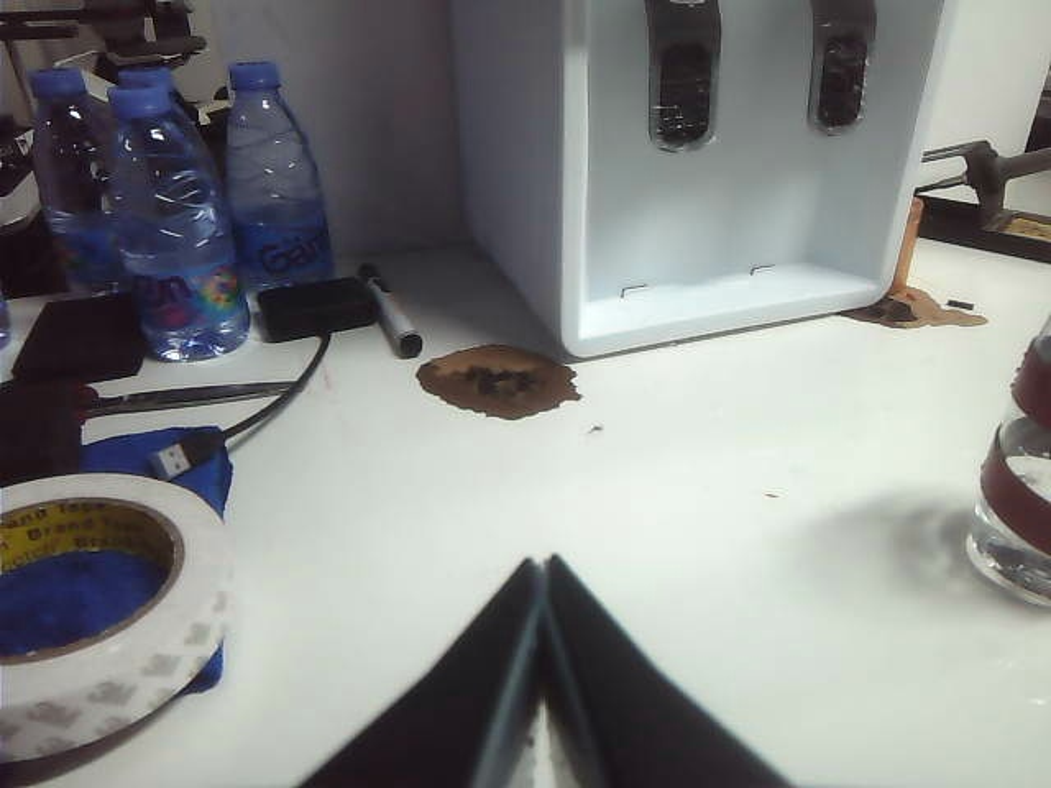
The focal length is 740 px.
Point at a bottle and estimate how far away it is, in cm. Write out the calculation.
Position in the image: (173, 217)
Opposite edges: (146, 90), (199, 359)
Span in the image = √((199 - 146)² + (359 - 90)²) = 274 px
True span ≈ 16.2 cm
Depth = focal length · true span / span in the image = 740 · 16.2 / 274 = 43.8 cm
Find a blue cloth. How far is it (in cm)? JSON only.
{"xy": [78, 595], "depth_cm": 27.2}
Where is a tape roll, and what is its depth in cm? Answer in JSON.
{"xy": [68, 696], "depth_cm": 23.6}
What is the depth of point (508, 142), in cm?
49.2
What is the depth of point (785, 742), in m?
0.257
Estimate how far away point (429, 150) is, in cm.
61.5
